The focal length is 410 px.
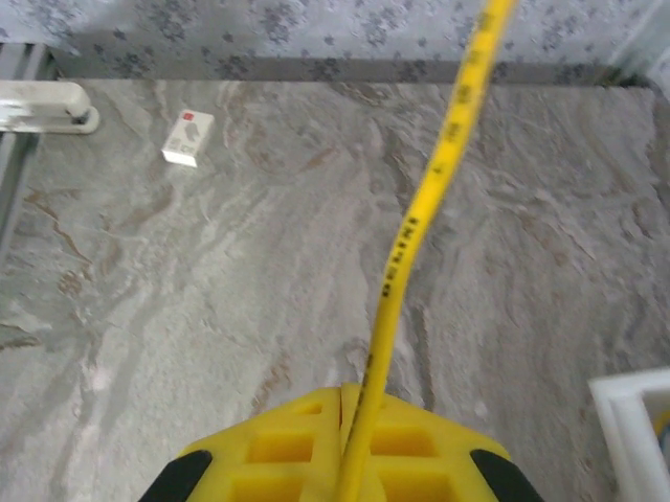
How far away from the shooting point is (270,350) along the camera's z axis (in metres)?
0.312

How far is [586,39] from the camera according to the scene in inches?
20.58

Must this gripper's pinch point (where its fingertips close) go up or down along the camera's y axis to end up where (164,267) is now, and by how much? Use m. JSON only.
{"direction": "up", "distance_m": 0.022}

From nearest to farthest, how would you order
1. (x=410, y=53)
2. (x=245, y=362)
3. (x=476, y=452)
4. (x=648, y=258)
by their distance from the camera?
(x=476, y=452) < (x=245, y=362) < (x=648, y=258) < (x=410, y=53)

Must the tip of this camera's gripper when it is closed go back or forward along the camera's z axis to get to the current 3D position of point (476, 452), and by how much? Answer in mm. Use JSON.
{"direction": "back", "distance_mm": 31}

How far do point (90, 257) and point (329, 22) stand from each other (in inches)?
13.91

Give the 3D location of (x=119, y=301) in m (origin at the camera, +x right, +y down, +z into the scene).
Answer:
(-0.169, 0.039, 0.318)

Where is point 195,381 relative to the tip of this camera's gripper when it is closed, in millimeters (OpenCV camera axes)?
(-104, 59, 203)

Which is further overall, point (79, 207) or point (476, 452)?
point (79, 207)

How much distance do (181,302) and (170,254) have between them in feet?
0.149

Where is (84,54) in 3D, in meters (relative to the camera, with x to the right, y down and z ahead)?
(-0.286, -0.223, 0.459)

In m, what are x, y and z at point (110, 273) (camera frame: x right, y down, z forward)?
(-0.182, 0.018, 0.328)

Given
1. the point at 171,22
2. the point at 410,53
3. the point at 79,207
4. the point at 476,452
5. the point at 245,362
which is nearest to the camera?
the point at 476,452

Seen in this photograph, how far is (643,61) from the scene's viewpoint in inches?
21.02

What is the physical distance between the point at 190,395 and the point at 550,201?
378mm

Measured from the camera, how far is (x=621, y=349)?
0.344 meters

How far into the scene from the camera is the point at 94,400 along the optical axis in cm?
28.3

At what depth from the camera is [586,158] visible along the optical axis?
44.9 centimetres

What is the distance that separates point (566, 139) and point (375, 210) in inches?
9.99

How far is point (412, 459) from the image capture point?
6.1 cm

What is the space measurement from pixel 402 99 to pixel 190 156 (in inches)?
9.50

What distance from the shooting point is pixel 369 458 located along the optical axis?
0.062 meters

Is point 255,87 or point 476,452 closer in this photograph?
point 476,452

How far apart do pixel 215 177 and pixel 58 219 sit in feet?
0.446

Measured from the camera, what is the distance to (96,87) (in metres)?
0.420

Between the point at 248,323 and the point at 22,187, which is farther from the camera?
the point at 22,187

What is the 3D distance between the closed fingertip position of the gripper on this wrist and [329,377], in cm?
22.3
